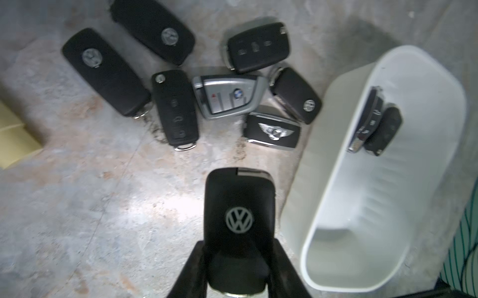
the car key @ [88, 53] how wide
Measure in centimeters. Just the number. 3.3
